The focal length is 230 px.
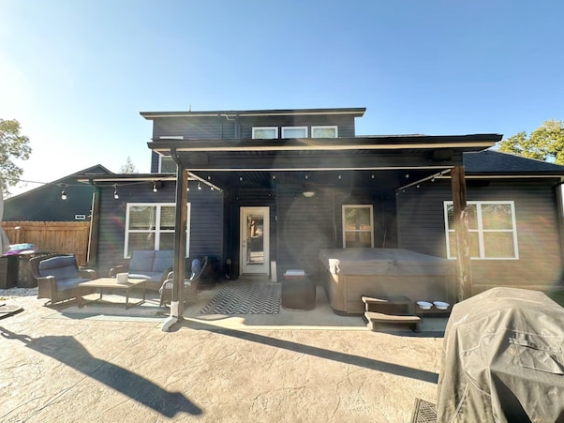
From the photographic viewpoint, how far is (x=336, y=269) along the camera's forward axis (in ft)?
14.2

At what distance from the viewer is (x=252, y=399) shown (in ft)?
7.34

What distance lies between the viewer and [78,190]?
51.1 ft

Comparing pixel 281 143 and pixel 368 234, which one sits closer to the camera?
pixel 281 143

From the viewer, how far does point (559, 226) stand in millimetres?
6611

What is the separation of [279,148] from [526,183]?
7770mm

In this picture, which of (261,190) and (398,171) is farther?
(261,190)

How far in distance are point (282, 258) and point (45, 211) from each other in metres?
16.8

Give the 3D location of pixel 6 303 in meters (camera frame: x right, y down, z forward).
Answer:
(-5.77, 1.91, 4.95)

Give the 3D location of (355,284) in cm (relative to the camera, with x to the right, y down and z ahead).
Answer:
(133, 131, 425)

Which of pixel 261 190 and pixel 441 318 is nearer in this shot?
pixel 441 318

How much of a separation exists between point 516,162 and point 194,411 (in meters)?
9.84

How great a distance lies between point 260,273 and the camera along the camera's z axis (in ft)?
25.5

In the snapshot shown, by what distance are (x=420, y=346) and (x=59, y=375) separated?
4.36 meters

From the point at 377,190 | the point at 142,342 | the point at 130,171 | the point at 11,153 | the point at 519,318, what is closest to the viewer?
the point at 519,318

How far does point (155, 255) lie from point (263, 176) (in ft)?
11.4

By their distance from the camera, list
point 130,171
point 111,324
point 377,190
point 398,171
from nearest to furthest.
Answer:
1. point 111,324
2. point 398,171
3. point 377,190
4. point 130,171

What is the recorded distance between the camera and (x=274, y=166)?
425 centimetres

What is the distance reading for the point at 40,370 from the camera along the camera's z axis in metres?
2.68

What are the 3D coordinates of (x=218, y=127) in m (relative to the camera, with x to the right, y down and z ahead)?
(-2.32, -3.11, 8.55)

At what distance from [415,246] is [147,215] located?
27.3ft

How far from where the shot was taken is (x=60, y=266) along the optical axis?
5.29m

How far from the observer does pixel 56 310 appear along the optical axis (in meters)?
4.58
